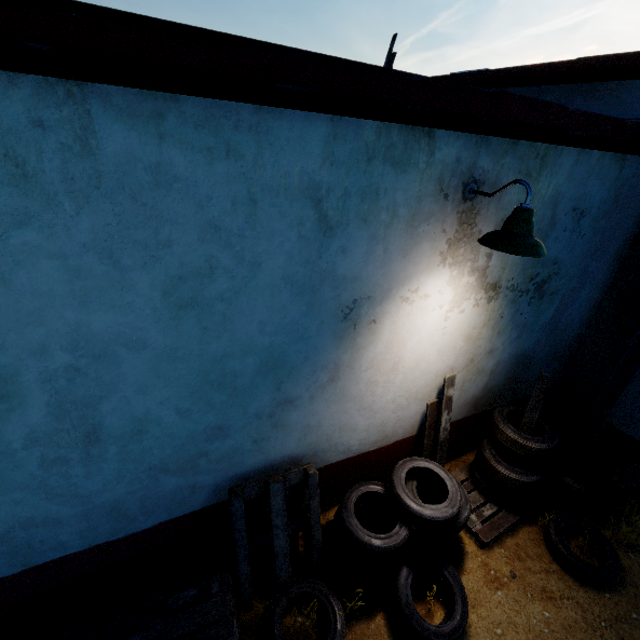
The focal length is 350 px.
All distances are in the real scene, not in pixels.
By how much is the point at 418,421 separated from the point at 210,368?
8.54ft

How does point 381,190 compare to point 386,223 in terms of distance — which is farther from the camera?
point 386,223

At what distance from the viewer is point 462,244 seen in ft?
9.73

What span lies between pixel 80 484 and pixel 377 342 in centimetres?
248

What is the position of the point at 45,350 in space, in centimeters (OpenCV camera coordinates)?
(-153, 17, 195)

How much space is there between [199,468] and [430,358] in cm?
238

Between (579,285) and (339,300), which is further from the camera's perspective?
(579,285)

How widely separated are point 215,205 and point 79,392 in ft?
4.67

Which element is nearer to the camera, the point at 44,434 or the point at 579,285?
the point at 44,434

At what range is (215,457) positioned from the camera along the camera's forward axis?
114 inches

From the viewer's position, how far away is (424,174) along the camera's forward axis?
2466 millimetres

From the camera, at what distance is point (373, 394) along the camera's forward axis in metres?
3.43

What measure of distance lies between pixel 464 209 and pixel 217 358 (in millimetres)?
2263

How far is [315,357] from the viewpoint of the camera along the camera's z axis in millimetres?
2859

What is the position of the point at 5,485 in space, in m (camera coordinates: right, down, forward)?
(-1.99, 1.05, 2.23)

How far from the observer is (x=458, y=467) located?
4.80 meters

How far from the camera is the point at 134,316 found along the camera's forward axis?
2.07 meters

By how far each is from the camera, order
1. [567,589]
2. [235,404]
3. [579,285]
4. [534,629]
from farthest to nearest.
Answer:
[579,285]
[567,589]
[534,629]
[235,404]

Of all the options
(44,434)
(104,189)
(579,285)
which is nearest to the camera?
(104,189)

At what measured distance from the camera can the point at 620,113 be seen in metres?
4.14

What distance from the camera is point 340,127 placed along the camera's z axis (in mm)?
2056

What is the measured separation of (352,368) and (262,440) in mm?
1011

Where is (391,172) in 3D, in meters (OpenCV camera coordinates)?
(0.49, -1.01, 2.34)
